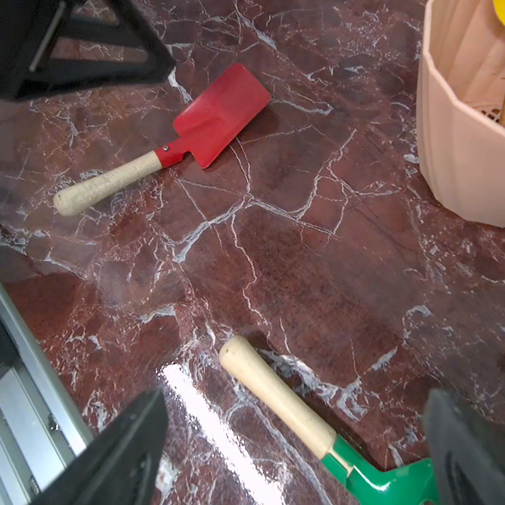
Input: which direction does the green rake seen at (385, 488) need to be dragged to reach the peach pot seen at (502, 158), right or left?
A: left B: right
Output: B: right
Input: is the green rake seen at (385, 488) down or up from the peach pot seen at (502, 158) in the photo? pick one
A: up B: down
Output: B: down
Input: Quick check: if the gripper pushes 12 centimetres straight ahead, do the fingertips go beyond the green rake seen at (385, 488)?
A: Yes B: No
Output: A: Yes
